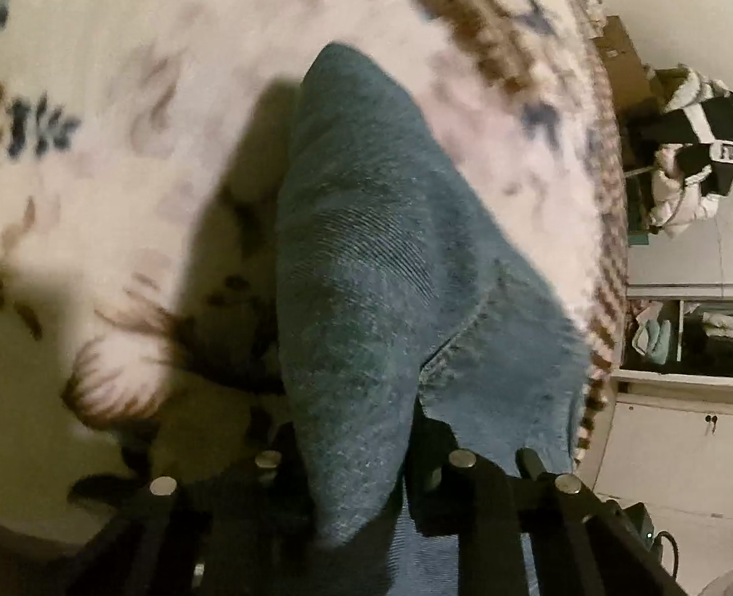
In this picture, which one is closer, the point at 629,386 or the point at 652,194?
the point at 652,194

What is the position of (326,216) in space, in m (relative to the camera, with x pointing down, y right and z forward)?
(-0.023, -0.011, 0.098)

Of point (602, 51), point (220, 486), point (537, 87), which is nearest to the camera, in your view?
point (220, 486)

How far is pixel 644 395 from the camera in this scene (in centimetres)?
194.5

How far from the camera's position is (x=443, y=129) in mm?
171

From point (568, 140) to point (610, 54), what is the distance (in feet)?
5.13

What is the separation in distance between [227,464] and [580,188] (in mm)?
349

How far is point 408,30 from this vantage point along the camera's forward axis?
152 millimetres

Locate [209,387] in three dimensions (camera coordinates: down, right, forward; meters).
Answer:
(0.036, -0.063, 0.128)

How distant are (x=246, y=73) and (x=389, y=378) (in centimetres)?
12.8

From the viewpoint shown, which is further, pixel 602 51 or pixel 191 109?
pixel 602 51

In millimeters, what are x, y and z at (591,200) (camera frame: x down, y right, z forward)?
(-99, 230, 297)

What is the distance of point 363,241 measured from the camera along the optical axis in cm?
9.6

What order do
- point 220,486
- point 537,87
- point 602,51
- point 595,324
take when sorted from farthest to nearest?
point 602,51, point 595,324, point 537,87, point 220,486

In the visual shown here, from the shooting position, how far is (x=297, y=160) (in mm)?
110

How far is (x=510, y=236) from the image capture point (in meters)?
0.21

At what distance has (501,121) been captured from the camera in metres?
0.20

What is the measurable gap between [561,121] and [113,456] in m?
0.39

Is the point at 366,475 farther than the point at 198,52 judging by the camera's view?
No

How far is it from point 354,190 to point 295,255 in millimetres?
25

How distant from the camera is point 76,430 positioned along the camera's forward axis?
94 mm

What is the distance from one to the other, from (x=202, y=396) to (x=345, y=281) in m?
0.08

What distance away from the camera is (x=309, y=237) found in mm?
98
